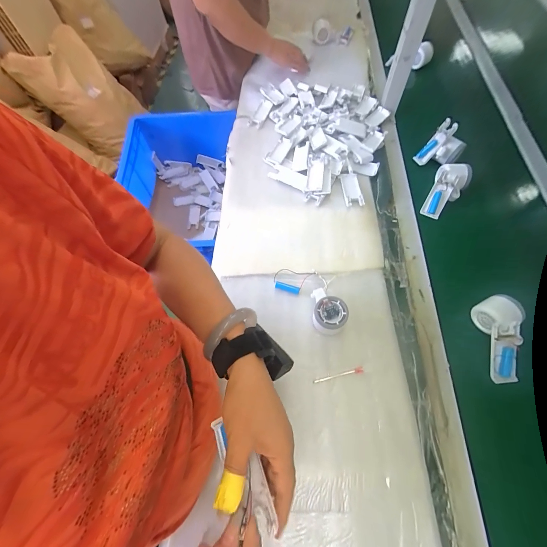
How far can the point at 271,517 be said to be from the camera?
0.23m

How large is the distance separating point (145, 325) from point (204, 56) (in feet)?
2.91

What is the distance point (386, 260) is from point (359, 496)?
0.40m

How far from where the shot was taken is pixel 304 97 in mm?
775

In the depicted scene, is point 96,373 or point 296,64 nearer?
point 96,373

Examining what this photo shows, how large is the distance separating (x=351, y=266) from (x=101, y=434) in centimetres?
47.4

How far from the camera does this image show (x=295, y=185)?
0.65 m

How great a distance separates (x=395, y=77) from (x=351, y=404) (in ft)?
2.69

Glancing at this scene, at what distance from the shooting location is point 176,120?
92.2 centimetres

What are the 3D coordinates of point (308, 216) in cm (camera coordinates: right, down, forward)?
(8.1, -13.0, 61.7)

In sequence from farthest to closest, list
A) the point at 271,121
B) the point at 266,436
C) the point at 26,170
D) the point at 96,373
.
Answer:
the point at 271,121 > the point at 266,436 > the point at 96,373 > the point at 26,170

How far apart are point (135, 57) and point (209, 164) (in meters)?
1.38

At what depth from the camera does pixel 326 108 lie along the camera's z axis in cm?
75.4

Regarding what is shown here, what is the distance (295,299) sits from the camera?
527 millimetres

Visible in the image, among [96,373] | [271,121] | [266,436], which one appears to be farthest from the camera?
[271,121]

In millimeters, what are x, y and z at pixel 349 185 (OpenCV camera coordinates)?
(186, -215, 651)

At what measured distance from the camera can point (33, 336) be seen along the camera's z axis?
0.16 metres

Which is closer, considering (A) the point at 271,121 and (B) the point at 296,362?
(B) the point at 296,362

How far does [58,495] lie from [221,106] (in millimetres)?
1046

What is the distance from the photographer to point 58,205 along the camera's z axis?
17.3cm

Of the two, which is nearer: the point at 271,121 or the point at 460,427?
the point at 460,427

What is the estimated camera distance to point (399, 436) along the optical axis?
40.6 cm

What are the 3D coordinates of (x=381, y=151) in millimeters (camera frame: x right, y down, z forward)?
(280, -316, 693)
